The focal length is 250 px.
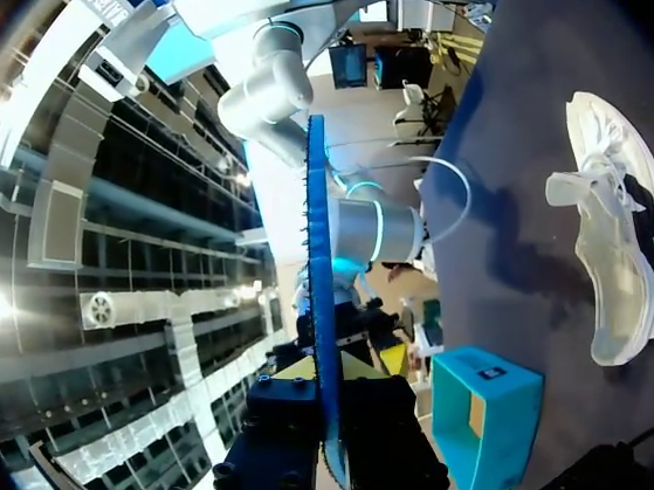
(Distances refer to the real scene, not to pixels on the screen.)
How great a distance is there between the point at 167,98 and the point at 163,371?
18.337ft

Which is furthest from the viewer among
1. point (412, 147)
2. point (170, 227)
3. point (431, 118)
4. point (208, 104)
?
point (208, 104)

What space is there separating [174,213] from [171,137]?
181.7 cm

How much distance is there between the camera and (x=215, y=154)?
17.594 feet

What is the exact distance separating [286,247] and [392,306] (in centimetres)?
117.2

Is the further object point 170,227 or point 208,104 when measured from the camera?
point 208,104

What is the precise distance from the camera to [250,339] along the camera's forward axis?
6101mm

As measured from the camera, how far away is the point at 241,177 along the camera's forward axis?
6.41 m

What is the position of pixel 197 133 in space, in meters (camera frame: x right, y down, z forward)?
(-3.058, -2.663, 4.853)

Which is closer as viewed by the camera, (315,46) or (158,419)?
(315,46)

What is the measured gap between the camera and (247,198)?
6649 millimetres

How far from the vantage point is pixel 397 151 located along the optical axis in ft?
7.28

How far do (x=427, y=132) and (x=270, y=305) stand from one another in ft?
20.05

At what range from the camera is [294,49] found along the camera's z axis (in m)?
0.41

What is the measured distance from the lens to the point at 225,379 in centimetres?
443.7

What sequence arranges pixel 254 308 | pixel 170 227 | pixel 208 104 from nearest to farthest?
1. pixel 170 227
2. pixel 208 104
3. pixel 254 308

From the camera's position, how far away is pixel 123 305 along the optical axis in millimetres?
2815

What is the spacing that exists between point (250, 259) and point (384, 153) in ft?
17.51

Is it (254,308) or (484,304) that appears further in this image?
(254,308)

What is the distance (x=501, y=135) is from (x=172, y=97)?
6.12 m

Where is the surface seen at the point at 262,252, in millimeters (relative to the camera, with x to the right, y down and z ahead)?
(-1864, 193, 7014)

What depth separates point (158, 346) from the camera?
3447mm

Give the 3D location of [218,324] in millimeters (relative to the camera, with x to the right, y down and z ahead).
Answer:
(-2493, 1784, 5054)
